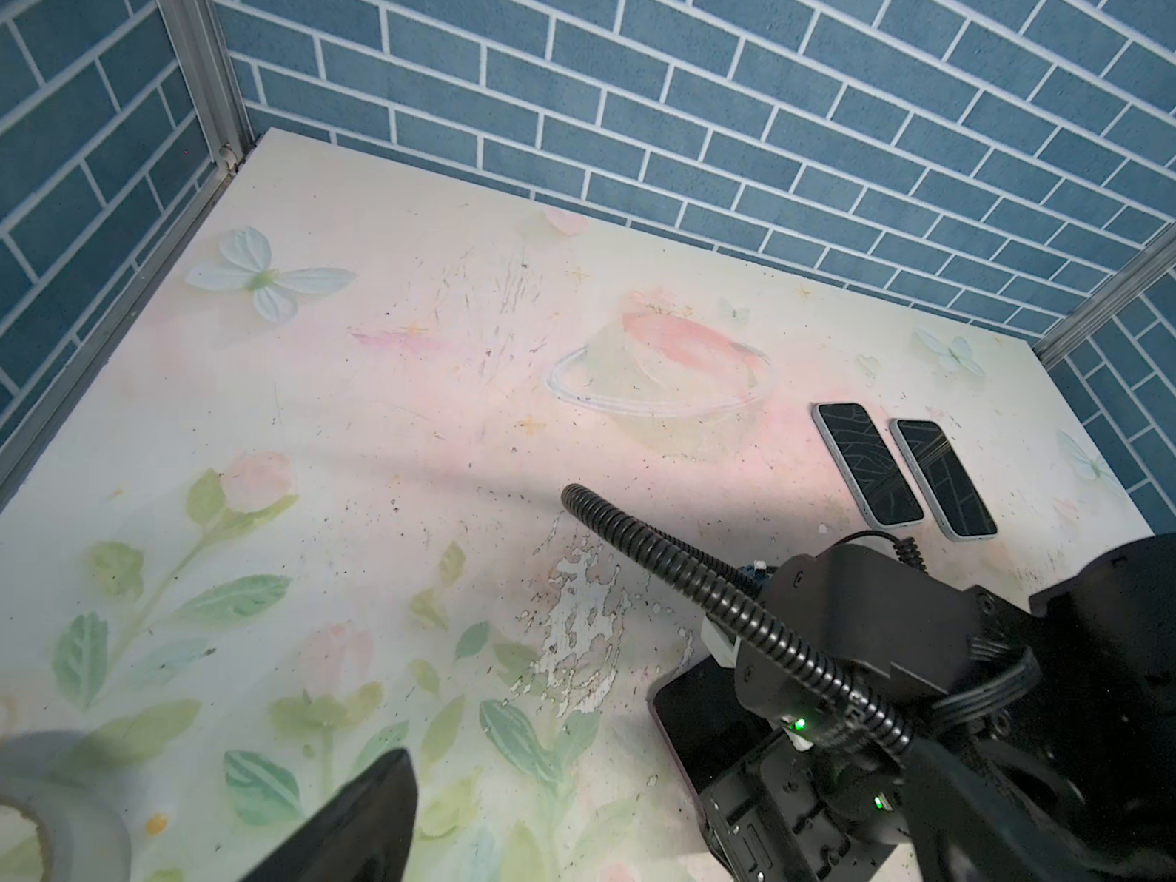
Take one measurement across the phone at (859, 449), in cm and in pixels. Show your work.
Physical size ~ 14.5 cm
Edge pixels: (835, 403), (899, 525)
Size in the image = sqrt((899 - 835)**2 + (525 - 403)**2) = 138 px
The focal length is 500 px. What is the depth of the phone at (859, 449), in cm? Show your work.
Depth = focal length * physical size / size in the image = 500 * 14.5 / 138 = 52.5 cm
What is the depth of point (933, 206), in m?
0.672
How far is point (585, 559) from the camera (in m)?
0.384
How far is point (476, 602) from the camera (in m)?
0.342
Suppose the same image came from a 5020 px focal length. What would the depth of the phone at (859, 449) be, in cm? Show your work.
Depth = focal length * physical size / size in the image = 5020 * 14.5 / 138 = 527.5 cm
